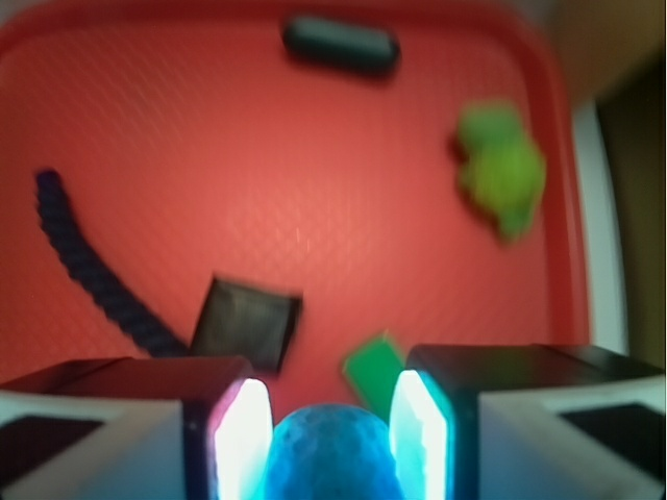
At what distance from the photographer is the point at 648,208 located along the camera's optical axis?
0.19 meters

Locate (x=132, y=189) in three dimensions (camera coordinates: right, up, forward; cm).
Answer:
(-10.6, 3.8, 19.4)

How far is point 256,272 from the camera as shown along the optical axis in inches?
7.55

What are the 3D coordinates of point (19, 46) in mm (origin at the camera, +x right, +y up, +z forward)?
(-198, 139, 200)

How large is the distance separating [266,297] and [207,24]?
17.8 centimetres

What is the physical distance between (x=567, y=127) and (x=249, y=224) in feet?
0.65

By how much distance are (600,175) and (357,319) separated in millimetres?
188

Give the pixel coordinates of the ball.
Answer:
(331, 453)

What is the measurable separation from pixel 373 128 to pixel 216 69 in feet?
0.34

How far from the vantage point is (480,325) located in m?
0.20

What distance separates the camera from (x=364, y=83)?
0.21 metres

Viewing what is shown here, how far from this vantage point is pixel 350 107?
209 millimetres

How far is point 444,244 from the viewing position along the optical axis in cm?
20.1

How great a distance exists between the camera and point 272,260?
19.3 cm

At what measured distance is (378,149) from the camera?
207 millimetres
